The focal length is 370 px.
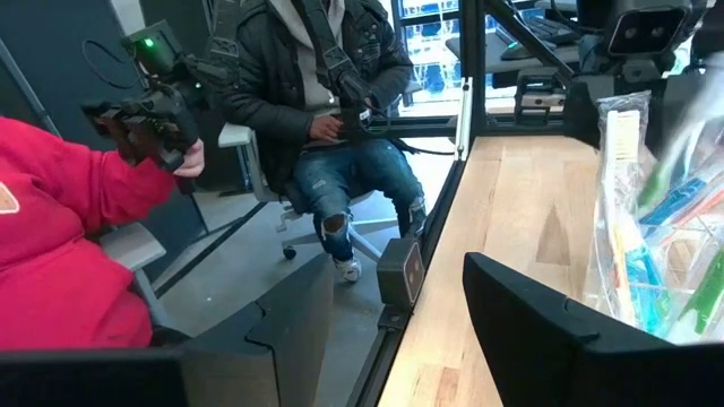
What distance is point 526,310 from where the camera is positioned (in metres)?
0.071

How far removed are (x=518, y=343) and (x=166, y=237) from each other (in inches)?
88.44

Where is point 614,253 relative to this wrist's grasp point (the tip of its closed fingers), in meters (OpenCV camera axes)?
(0.137, 0.012, 0.109)

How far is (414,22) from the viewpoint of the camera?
11.125 ft

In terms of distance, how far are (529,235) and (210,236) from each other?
2139 millimetres

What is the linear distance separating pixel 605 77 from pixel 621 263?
17.9 cm

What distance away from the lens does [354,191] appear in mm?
1384

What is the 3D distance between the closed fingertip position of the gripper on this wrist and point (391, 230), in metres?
1.774

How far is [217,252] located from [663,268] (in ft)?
6.925

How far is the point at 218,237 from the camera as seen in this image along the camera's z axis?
2.169 metres

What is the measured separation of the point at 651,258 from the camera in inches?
9.36

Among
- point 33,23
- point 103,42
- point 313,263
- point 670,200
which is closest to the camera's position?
point 313,263

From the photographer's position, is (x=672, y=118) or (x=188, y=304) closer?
(x=672, y=118)

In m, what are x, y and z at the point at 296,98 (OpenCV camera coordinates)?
(-0.251, -0.360, 1.266)

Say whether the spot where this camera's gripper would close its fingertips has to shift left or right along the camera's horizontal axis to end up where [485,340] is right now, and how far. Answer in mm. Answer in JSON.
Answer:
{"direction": "right", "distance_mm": 18}

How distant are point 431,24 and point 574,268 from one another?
3.482 meters

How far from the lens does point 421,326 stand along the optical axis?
1.032ft

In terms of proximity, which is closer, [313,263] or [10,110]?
[313,263]

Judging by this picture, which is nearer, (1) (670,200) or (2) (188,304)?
(1) (670,200)

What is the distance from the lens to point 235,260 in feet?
6.415

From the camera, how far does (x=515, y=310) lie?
0.076 metres

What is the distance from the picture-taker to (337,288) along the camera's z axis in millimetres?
1621

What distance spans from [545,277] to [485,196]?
0.166 m

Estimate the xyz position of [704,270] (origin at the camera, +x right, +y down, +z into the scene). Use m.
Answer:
(0.184, 0.038, 0.198)

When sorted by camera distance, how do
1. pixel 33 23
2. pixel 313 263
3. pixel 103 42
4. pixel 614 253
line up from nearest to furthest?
pixel 313 263, pixel 614 253, pixel 33 23, pixel 103 42

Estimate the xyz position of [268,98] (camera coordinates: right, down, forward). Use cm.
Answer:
(-35.5, -36.6, 128.8)

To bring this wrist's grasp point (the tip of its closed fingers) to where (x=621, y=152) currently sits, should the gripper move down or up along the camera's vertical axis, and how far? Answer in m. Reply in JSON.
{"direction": "up", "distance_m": 0.049}
